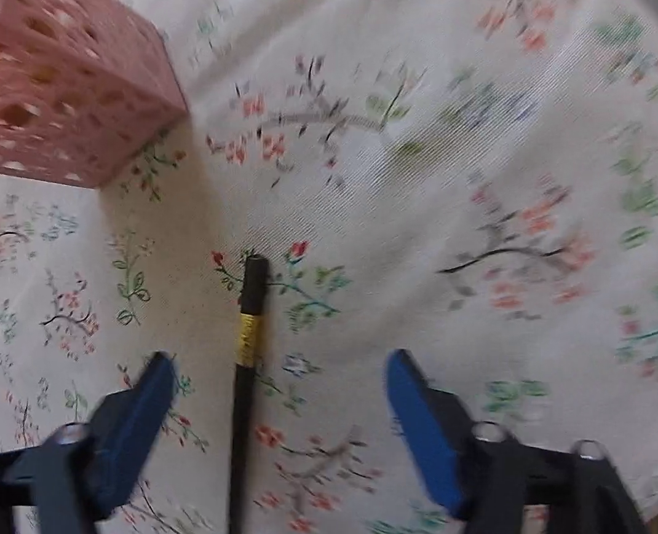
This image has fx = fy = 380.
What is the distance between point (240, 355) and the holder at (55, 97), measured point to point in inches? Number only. 4.7
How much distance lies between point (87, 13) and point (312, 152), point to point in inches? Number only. 4.1
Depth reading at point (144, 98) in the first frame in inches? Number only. 4.9
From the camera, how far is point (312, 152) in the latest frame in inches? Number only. 5.3
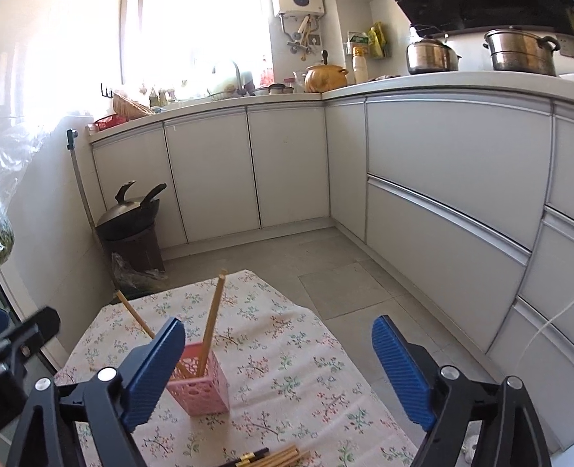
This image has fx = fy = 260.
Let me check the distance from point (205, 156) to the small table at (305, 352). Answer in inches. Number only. 40.7
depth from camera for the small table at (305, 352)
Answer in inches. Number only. 16.8
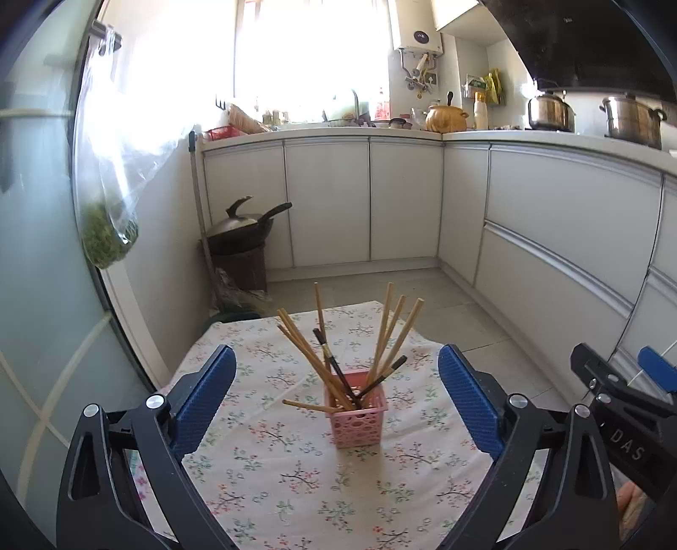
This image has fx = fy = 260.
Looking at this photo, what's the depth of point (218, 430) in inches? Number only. 13.5
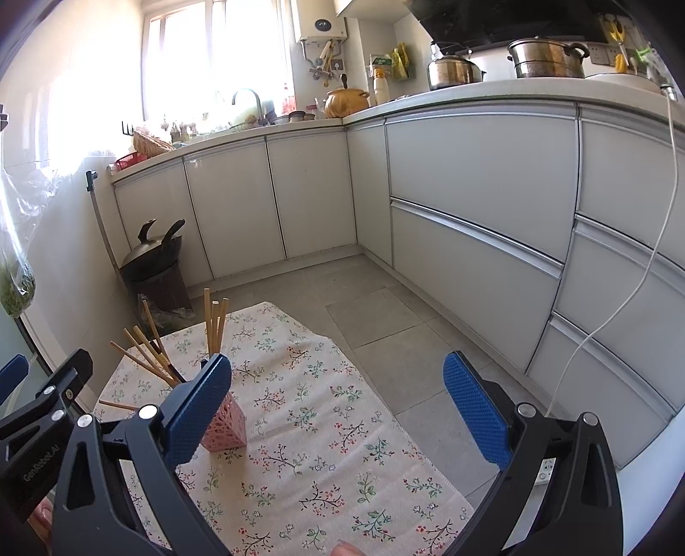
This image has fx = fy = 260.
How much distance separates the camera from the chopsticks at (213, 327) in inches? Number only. 11.1
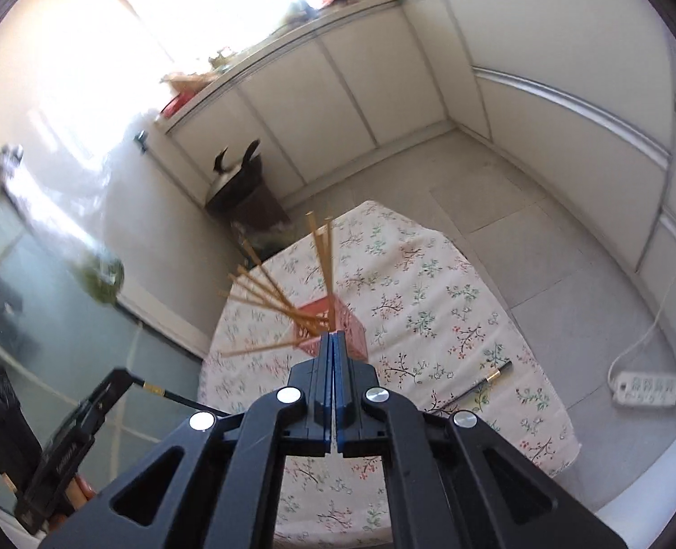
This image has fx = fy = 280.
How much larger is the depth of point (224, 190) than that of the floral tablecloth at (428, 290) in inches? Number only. 20.3
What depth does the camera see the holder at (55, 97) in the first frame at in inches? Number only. 3.8
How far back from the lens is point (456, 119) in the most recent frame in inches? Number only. 42.3
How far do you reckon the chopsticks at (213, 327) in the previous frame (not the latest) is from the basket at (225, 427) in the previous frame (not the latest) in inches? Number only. 5.8
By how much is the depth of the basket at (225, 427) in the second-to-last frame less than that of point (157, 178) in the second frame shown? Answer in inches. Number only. 32.9
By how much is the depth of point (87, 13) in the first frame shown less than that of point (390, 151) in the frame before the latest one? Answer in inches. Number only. 31.2
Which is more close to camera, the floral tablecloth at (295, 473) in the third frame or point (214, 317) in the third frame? floral tablecloth at (295, 473) in the third frame
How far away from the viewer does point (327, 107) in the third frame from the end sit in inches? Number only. 53.9
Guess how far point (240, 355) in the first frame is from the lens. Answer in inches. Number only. 5.5
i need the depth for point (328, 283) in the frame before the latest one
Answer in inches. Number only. 50.7
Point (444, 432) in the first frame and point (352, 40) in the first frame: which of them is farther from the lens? point (352, 40) in the first frame
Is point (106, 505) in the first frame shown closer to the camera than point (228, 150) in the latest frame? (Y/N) Y
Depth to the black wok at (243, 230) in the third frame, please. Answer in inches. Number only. 36.3
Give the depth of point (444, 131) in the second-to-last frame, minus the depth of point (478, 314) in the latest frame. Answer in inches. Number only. 8.8
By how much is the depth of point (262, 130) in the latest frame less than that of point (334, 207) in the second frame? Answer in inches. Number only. 11.5
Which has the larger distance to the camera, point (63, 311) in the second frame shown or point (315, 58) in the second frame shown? point (315, 58) in the second frame shown
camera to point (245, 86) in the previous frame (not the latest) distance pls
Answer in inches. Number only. 47.1
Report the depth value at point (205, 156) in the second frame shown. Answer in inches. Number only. 45.9
